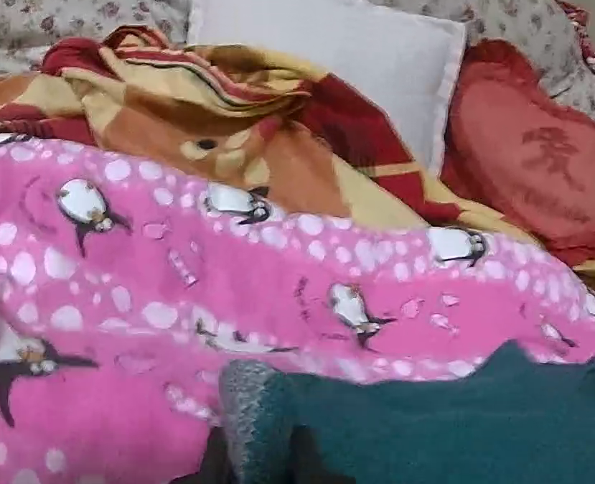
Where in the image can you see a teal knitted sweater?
(514, 474)

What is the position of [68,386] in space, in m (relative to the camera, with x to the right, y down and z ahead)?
(-0.068, 0.041, 0.114)

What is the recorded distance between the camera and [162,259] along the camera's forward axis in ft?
0.795

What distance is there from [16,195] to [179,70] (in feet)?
0.958

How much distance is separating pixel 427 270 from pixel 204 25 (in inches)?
17.33

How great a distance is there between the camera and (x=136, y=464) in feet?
0.332

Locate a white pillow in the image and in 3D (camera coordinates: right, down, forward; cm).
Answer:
(335,51), at (5.4, -25.7, 55.2)

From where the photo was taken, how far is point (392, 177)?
1.559 ft

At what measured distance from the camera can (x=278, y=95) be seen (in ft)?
1.480

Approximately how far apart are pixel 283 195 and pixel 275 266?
15.3cm

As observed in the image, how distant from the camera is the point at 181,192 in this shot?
0.953 feet

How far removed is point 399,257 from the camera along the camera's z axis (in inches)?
12.84

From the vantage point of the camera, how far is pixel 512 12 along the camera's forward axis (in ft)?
2.122

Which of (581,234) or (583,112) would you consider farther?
(583,112)

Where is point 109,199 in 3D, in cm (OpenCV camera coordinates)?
(-11.2, -2.9, 25.0)

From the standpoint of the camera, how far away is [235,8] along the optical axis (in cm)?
54.2

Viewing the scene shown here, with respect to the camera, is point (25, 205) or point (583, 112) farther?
point (583, 112)

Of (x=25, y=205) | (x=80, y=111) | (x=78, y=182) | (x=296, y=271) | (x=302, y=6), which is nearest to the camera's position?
(x=25, y=205)

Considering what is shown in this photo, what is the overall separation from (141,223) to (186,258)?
0.035m
